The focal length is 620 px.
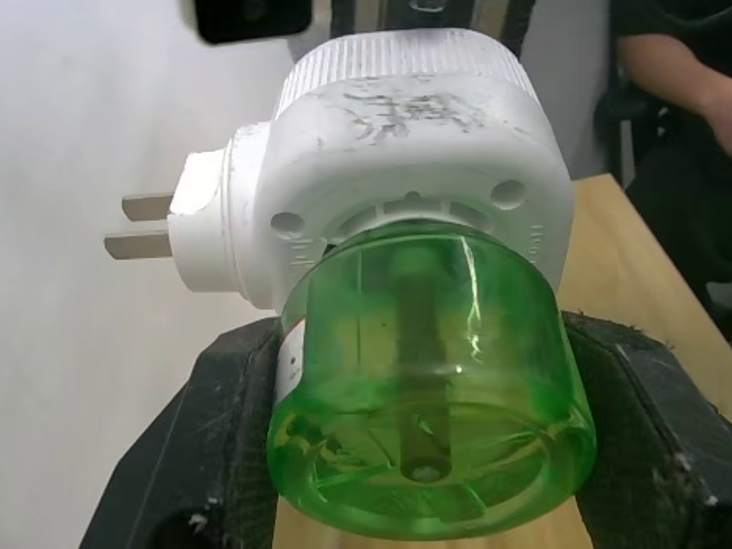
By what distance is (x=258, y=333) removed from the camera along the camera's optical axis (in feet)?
0.28

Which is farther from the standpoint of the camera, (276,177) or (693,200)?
(693,200)

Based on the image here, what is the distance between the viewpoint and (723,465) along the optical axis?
0.199 feet

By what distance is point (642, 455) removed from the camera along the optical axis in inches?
2.62

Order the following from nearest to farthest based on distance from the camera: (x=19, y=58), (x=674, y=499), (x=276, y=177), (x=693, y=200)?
(x=674, y=499) → (x=276, y=177) → (x=19, y=58) → (x=693, y=200)

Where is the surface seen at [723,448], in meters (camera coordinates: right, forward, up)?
(0.037, 0.062, -0.018)

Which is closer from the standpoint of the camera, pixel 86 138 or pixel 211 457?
pixel 211 457

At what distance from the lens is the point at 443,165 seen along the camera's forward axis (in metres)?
0.09

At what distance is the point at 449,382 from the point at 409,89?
0.05 meters

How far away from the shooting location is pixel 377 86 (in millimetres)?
94

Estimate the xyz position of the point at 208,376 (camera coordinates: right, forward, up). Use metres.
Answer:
(-0.019, 0.075, -0.012)

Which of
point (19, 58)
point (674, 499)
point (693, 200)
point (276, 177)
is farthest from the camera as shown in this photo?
point (693, 200)

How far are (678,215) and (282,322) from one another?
3.057 ft

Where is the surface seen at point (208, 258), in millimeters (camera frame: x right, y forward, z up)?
(-27, 106, 3)

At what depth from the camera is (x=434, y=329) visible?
2.73 inches

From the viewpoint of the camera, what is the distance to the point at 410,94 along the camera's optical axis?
0.304ft

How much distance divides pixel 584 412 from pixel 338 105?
54 millimetres

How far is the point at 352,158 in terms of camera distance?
0.283 ft

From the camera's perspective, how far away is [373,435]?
0.233ft

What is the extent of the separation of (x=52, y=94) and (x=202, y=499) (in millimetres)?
327

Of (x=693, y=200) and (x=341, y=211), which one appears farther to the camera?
(x=693, y=200)

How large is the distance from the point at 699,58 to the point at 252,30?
0.87m

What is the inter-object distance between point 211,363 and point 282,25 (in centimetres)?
12.8
